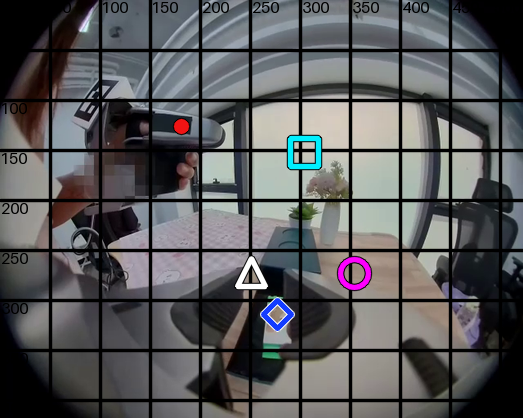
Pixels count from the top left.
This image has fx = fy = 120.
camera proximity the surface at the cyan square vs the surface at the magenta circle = The surface at the magenta circle
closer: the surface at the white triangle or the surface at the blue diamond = The surface at the blue diamond
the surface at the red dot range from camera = 9.0 cm
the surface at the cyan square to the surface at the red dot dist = 106.7 cm
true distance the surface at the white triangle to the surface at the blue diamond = 17.0 cm
